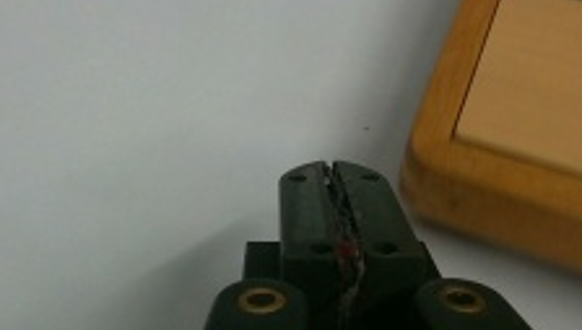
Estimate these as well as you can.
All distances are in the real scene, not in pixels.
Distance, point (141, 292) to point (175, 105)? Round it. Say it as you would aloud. six centimetres
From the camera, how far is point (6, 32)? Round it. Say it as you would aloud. sixteen centimetres
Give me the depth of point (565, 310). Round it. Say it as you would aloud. thirteen centimetres
